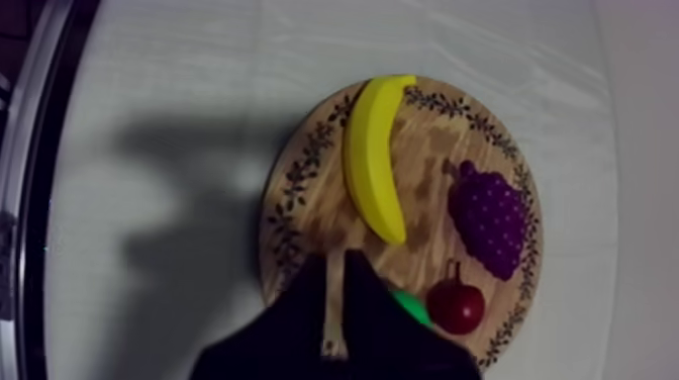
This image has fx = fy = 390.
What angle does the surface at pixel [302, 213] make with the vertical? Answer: 81 deg.
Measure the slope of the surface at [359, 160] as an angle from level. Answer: 58 deg.
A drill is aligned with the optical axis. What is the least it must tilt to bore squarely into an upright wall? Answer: 68 deg.
